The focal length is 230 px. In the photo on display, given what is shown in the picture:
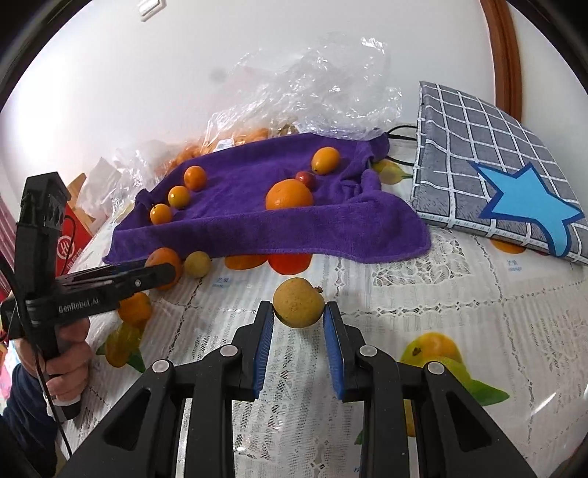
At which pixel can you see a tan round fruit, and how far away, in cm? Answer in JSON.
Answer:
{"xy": [298, 302], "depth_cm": 11.0}

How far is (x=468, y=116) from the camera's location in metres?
0.223

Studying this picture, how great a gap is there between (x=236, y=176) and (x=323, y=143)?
0.459ft

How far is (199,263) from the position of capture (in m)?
0.185

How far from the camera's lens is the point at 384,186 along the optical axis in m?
0.235

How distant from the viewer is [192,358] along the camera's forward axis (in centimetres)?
13.6

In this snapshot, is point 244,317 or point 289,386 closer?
point 289,386

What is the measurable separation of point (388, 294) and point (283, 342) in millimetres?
76

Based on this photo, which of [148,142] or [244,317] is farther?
[148,142]

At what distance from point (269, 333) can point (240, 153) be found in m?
0.327

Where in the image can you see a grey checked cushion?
(493, 172)

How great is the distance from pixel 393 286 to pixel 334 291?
1.64 inches

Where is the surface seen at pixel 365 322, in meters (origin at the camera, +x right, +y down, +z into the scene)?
(0.041, 0.045, 0.132)

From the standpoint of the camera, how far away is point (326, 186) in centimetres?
24.2

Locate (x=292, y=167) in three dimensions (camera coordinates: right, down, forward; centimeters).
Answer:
(-0.9, -11.4, 29.9)

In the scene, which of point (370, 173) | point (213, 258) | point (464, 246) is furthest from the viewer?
point (213, 258)

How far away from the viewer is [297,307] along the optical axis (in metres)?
0.109

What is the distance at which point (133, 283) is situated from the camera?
0.459 feet

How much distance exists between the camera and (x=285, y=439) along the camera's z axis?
0.089 m
